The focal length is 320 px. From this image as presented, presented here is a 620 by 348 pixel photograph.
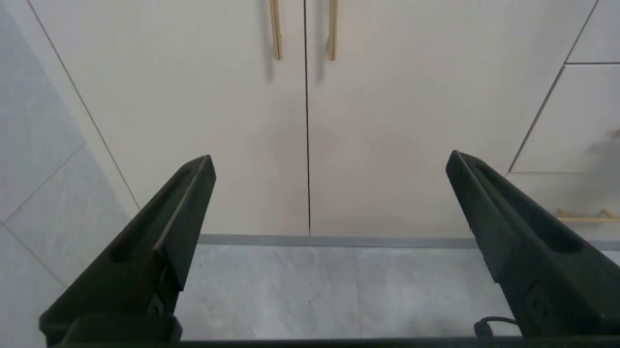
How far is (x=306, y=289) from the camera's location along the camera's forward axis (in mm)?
775

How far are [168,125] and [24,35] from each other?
0.787 feet

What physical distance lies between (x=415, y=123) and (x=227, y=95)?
0.331 metres

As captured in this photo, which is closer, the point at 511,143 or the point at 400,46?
the point at 400,46

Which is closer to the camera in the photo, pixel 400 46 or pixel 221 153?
pixel 400 46

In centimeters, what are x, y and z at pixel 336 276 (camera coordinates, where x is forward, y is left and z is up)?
(79.6, -7.7, -25.2)

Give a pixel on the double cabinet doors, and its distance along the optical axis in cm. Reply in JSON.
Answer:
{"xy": [309, 115], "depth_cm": 55.3}

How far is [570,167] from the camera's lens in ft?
1.965

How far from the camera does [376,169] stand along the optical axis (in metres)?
0.626

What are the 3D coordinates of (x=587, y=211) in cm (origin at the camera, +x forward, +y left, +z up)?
(67.2, -61.9, -7.3)

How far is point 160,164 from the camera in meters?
0.638

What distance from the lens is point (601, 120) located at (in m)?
0.532

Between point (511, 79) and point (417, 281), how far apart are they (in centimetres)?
51.1

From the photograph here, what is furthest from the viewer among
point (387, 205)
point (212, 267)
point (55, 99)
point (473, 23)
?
point (212, 267)

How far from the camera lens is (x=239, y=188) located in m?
0.672

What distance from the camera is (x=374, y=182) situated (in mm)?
648

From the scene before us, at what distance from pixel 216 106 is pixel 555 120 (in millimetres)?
594

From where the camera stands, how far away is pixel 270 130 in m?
0.577
